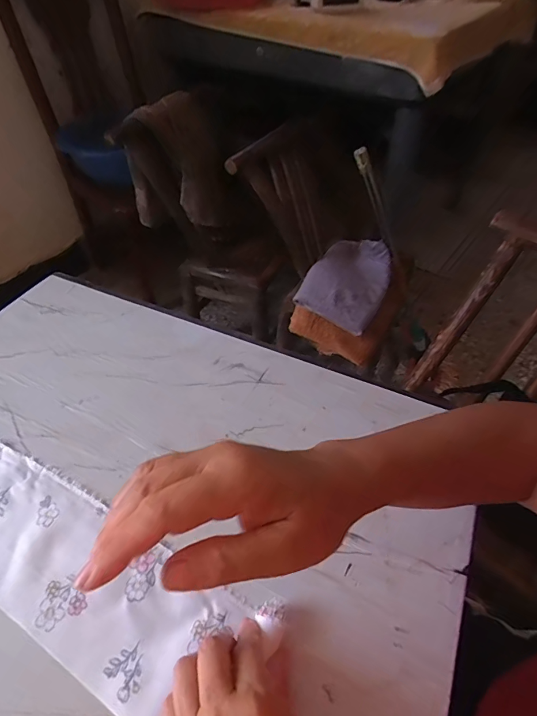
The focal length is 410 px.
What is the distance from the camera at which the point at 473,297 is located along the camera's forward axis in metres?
0.69

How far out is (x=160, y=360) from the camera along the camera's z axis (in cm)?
49.9

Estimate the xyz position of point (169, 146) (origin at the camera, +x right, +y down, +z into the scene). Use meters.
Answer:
(-0.245, -0.521, 1.017)

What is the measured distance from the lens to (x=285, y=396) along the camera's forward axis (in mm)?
461

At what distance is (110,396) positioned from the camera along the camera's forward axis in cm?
46.5

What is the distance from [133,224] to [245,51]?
56.1 centimetres

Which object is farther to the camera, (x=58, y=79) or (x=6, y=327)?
(x=58, y=79)

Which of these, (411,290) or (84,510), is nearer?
(84,510)

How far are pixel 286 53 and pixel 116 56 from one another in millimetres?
687

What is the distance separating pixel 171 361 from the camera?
496 mm

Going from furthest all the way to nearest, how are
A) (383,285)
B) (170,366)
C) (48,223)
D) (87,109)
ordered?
(48,223) → (87,109) → (383,285) → (170,366)

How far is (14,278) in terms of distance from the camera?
4.852ft

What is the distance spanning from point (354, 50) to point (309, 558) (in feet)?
3.65

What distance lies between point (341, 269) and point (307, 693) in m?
0.83

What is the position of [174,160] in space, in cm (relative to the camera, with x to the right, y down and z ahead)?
(-23.7, -49.7, 103.8)

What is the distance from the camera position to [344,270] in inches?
38.30

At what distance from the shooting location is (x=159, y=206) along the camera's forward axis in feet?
3.51

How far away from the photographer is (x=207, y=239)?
3.853 feet

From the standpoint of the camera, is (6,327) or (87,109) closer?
(6,327)

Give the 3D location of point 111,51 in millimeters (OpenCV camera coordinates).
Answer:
(-503, -983, 1321)

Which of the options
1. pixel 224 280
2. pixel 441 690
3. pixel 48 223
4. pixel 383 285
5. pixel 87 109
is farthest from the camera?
pixel 48 223

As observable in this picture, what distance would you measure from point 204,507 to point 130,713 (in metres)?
0.20

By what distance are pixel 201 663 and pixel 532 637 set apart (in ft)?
1.34
